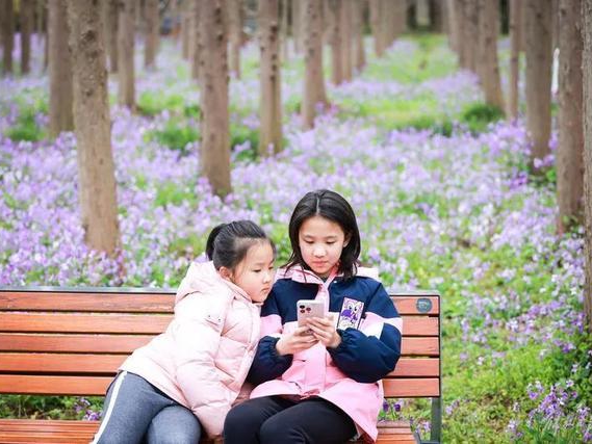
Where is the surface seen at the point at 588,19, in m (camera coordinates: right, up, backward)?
(1.84, 1.28, -4.90)

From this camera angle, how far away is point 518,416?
4880 mm

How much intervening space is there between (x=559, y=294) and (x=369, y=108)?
1189 centimetres

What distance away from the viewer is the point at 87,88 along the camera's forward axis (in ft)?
22.3

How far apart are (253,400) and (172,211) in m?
5.21

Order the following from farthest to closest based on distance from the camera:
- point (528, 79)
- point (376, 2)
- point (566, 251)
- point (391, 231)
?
1. point (376, 2)
2. point (528, 79)
3. point (391, 231)
4. point (566, 251)

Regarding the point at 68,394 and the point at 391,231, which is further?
the point at 391,231

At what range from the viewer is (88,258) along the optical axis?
22.5ft

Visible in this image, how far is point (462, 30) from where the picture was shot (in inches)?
1042

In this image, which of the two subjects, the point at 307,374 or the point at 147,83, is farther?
the point at 147,83

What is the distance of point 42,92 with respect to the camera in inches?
712

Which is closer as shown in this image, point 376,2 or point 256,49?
point 376,2

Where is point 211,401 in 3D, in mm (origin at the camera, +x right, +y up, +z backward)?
(-383, -817, -3532)

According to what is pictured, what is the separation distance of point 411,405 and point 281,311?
76.3 inches

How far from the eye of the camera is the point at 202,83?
32.8ft

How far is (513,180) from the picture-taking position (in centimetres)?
1035

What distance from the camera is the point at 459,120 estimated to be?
611 inches

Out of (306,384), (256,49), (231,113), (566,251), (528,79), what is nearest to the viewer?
(306,384)

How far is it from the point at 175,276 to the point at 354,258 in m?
3.38

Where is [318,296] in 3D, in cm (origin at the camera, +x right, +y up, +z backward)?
(11, -37, -388)

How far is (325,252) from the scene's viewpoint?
3.83m

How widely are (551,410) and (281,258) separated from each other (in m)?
3.83

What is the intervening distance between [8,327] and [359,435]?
198 centimetres
